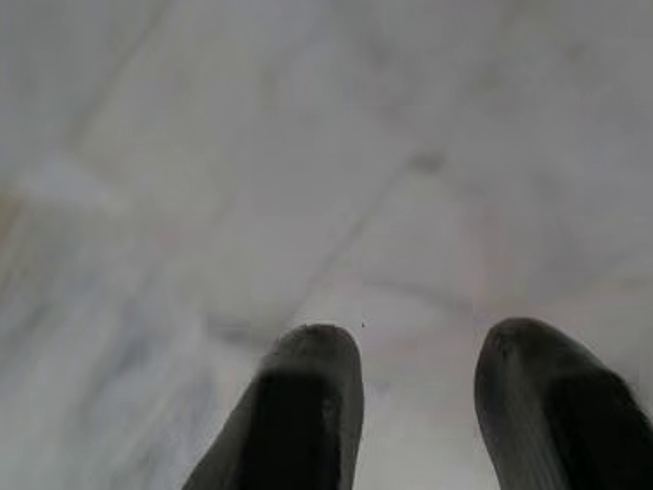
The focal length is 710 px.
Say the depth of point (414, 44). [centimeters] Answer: 81.5 centimeters from the camera.
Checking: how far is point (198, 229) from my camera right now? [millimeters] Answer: It's roughly 810 millimeters from the lens.
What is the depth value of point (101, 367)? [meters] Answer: Point (101, 367) sits about 0.800 meters away.
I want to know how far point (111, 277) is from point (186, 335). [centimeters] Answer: The distance is about 11.5 centimeters.
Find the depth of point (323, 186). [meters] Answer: Looks like 0.793 meters.
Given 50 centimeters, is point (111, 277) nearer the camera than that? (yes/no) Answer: no
